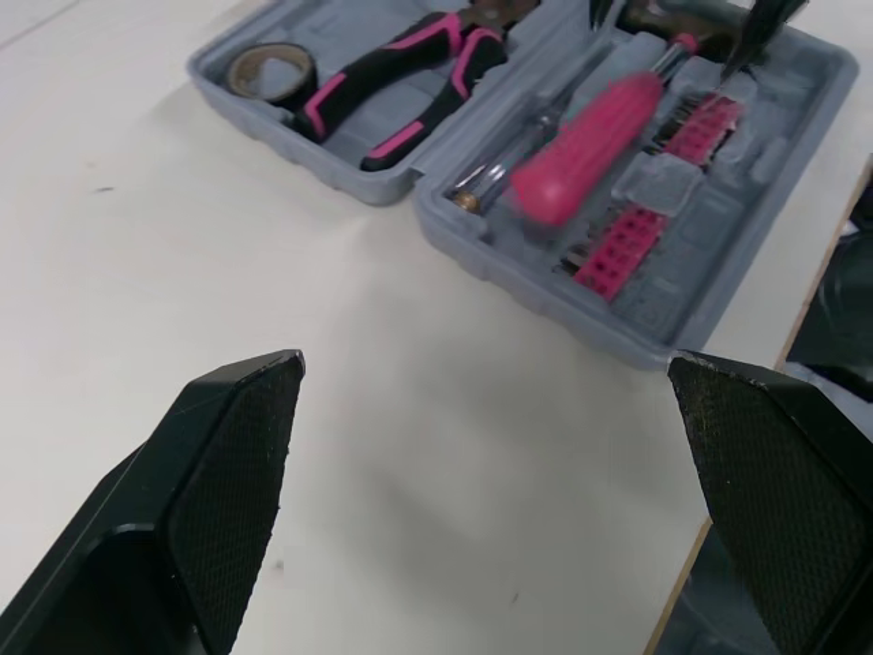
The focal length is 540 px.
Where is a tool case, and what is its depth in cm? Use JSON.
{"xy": [669, 307], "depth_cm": 20.0}
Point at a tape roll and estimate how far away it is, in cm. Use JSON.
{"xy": [247, 71], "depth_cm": 24.9}
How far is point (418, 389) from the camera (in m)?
0.19
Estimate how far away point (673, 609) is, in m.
0.17
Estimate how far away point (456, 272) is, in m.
0.21
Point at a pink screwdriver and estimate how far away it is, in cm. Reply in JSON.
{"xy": [553, 184], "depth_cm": 19.4}
